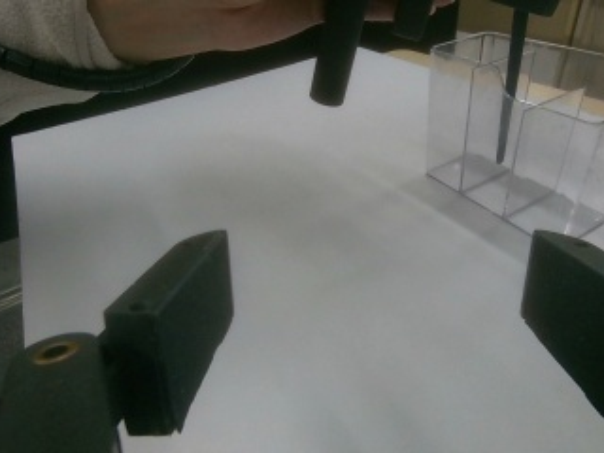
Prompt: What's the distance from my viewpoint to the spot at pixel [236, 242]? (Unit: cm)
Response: Roughly 29.7 cm

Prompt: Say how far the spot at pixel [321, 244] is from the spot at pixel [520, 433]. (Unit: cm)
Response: Roughly 16.0 cm

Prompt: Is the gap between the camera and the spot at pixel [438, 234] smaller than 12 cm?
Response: No

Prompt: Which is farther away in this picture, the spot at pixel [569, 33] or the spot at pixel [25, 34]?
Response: The spot at pixel [569, 33]

